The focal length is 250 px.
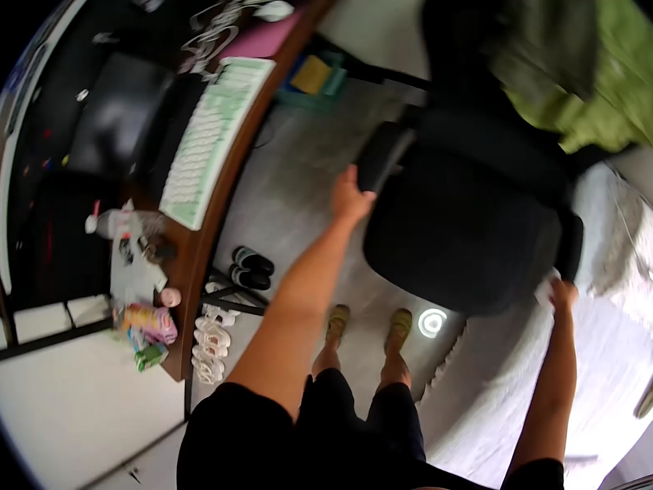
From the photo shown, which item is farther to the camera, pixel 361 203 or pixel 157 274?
pixel 157 274

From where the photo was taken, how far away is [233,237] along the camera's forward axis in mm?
1325

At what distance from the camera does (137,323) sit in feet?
1.897

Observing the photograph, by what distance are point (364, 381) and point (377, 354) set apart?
19.0 cm

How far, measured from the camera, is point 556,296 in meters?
0.342

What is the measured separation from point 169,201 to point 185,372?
0.484 m

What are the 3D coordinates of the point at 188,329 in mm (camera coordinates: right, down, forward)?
(-366, 215, 556)

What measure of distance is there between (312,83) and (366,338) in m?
1.323

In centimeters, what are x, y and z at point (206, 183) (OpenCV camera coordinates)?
(-25.7, -13.1, 47.7)

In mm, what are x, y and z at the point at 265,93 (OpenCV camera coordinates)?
(-141, -335, 471)

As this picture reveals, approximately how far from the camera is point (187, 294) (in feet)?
1.744

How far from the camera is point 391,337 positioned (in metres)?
1.049

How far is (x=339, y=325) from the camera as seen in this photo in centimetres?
111.8

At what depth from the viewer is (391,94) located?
4.084 feet

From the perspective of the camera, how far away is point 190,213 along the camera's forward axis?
0.484 m

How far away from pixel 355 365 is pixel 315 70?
60.36 inches

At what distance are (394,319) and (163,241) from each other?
95.2 centimetres

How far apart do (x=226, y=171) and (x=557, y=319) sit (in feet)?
2.487

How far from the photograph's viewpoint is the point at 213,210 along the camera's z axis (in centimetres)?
50.3
